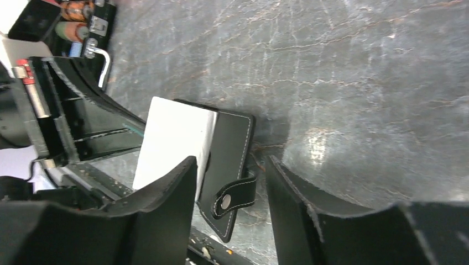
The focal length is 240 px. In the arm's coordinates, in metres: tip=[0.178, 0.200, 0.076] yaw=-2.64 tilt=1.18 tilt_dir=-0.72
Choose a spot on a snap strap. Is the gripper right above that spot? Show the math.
Snap strap: at (232, 199)
Spot straight below the gripper: (283, 163)
Gap right in the image ≈ -0.013 m
Gap up in the image ≈ -0.025 m
Image right, in the arm's axes = (cos(yaw), sin(yaw)) = (cos(-2.64), sin(-2.64)) = (-0.877, -0.481)
Image up, in the arm's axes = (-sin(yaw), cos(yaw)) = (0.481, -0.877)
Move = gap right · image right + gap up · image up = -0.013 · (-0.877, -0.481) + (-0.025) · (0.481, -0.877) = (-0.001, 0.028) m
Goal = tip + move = (0.178, 0.200) + (-0.001, 0.028) = (0.177, 0.228) m
Distance to move = √((-0.001)² + 0.028²) = 0.028 m
Lined up (within 0.02 m)? 0.028 ≥ 0.02, so no
